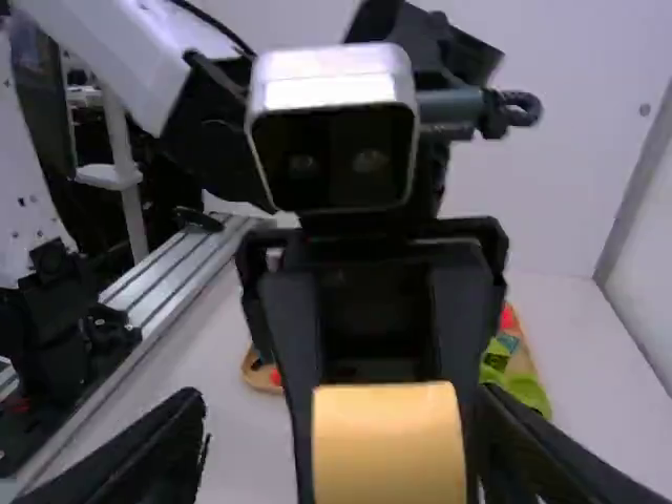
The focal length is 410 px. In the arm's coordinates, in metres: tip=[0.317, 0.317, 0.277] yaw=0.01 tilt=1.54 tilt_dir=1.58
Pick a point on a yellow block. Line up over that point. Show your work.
Yellow block: at (385, 440)
Going straight down, the gripper lands at: (340, 407)
Error right in the image: about 0.009 m
Error up in the image: about -0.010 m
Image right, in the arm's axes = (cos(yaw), sin(yaw)) = (cos(0.01), sin(0.01)) = (1.000, 0.010)
Image up, in the arm's axes = (-sin(yaw), cos(yaw)) = (-0.010, 1.000)
Move = error right * image right + error up * image up = 0.009 * (1.000, 0.010) + (-0.010) * (-0.010, 1.000) = (0.009, -0.010) m
Goal = tip + move = (0.317, 0.317) + (0.009, -0.010) = (0.326, 0.307) m
Distance to move = sqrt(0.009^2 + (-0.010)^2) = 0.013 m
Already lined up (within 0.02 m)? 0.013 < 0.02, so yes
